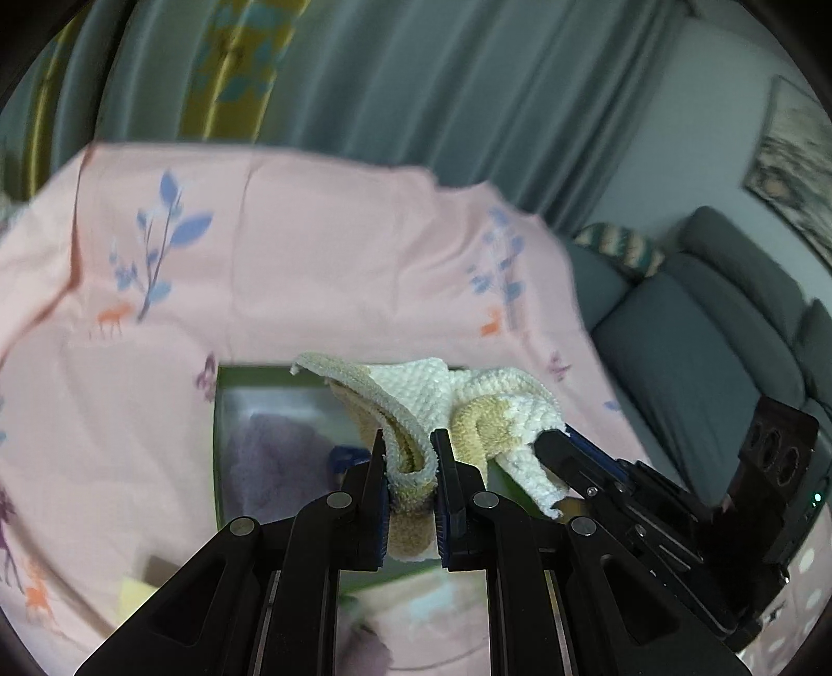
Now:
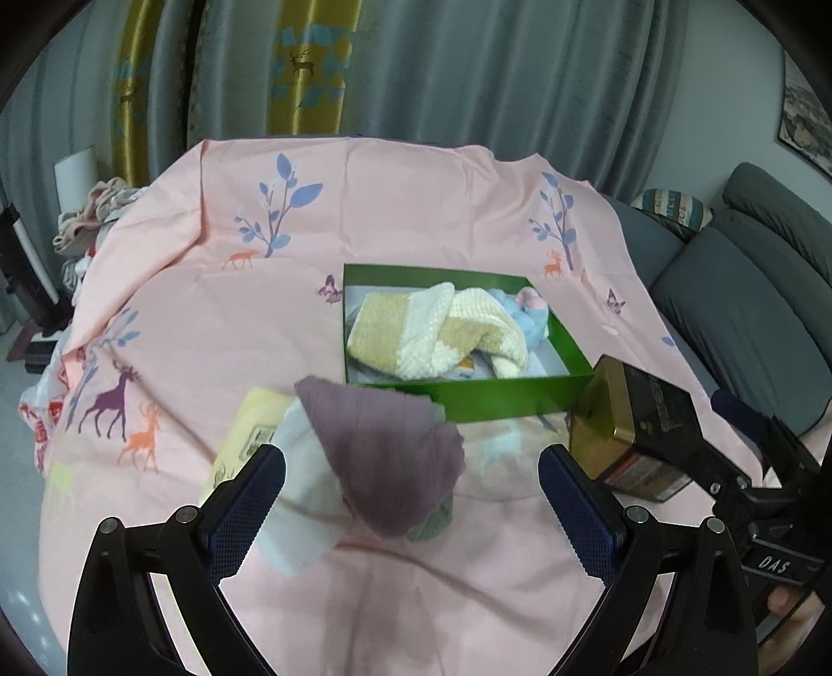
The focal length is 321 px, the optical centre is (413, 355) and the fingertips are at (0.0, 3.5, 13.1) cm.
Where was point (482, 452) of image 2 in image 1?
[409, 616]
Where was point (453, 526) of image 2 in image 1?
out of view
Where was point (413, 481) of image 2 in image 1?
out of view
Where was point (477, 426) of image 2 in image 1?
[401, 584]
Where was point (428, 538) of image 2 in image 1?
out of view
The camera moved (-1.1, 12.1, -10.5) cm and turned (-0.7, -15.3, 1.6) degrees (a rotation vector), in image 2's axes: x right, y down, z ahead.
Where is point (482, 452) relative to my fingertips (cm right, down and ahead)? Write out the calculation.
Match in image 1: (409, 616)
Lens distortion: too large to triangulate
Estimated depth ≈ 30.7 cm
Right of the camera ≈ 6.9 cm
Down from the camera ≈ 9.8 cm
From the fingertips = (right, down, depth) - fingertips = (6.9, 9.8, 30.7) - (0.0, 3.5, 13.1) = (6.9, 6.3, 17.6) cm
Would closing now pinch that exact spot? no
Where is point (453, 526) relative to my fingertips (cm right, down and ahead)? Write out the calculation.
Match in image 1: out of view, so can't triangulate
Estimated depth ≈ 24.5 cm
Right of the camera ≈ 3.4 cm
Down from the camera ≈ 14.6 cm
From the fingertips = (right, down, depth) - fingertips = (3.4, 14.6, 24.5) - (0.0, 3.5, 13.1) = (3.4, 11.1, 11.4) cm
Would closing now pinch that exact spot? no
